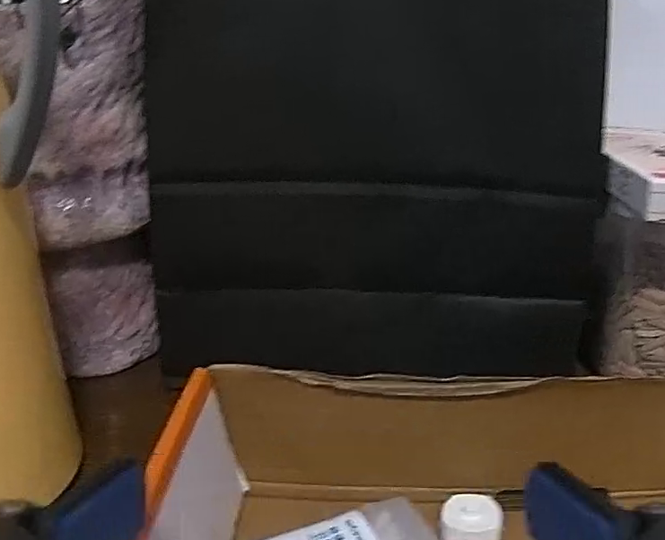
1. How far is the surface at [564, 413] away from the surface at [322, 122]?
0.192 m
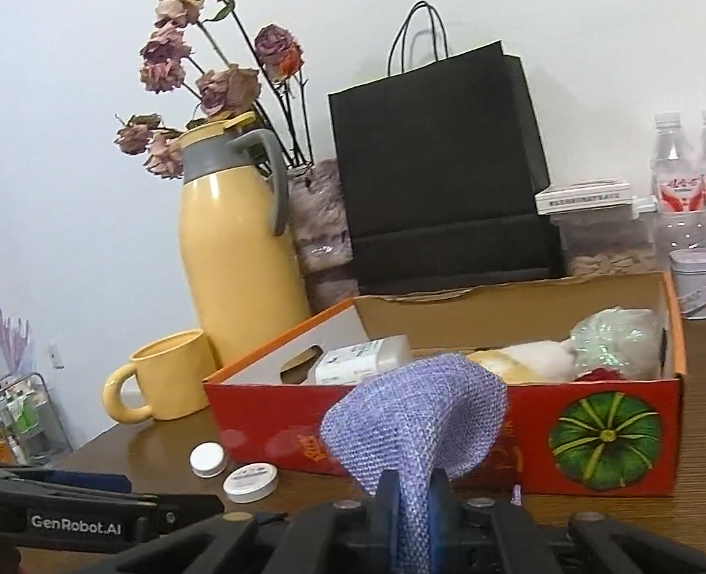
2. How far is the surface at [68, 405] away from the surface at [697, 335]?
1.794 m
